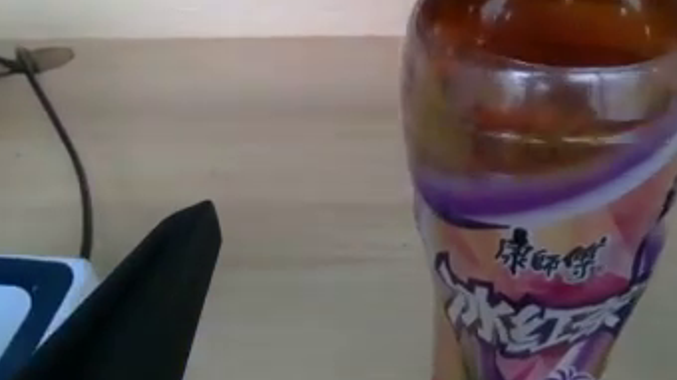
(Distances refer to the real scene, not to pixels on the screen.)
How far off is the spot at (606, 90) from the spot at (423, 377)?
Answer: They're about 203 mm apart.
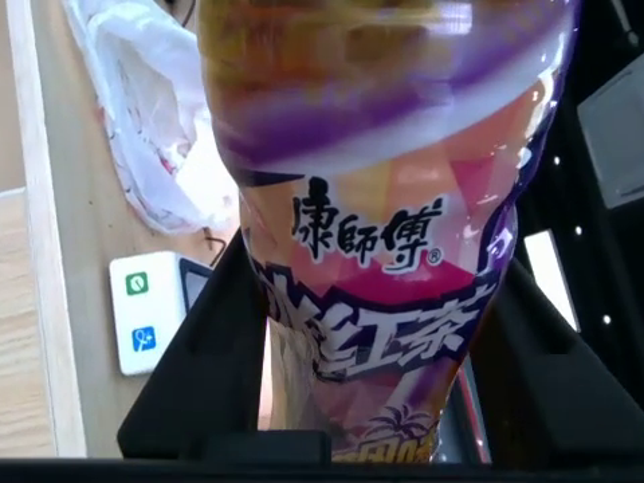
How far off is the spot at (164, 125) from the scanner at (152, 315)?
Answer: They're about 391 mm apart.
